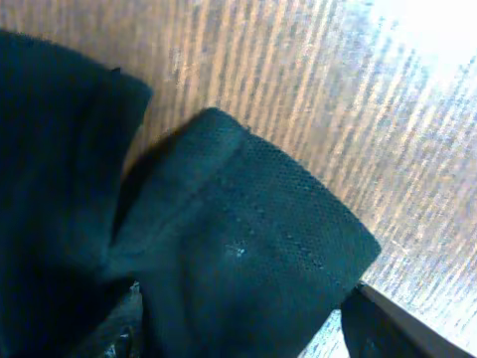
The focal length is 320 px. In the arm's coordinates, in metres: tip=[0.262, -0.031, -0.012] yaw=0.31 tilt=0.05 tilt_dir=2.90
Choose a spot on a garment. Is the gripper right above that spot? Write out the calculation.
Garment: at (245, 252)
Spot straight below the gripper: (243, 296)
Offset right in the picture ≈ 0.001 m
Offset up in the picture ≈ 0.019 m
Picture right, in the arm's axes = (cos(yaw), sin(yaw)) = (cos(0.31), sin(0.31)) = (0.952, 0.305)
Picture up, in the arm's axes = (-sin(yaw), cos(yaw)) = (-0.305, 0.952)
Move = offset right × picture right + offset up × picture up = 0.001 × (0.952, 0.305) + 0.019 × (-0.305, 0.952) = (-0.005, 0.018) m
Goal = tip + move = (0.262, -0.031) + (-0.005, 0.018) = (0.257, -0.013) m
Length of the move = √((-0.005)² + 0.018²) = 0.019 m
Lined up (within 0.02 m)? 0.019 < 0.02, so yes
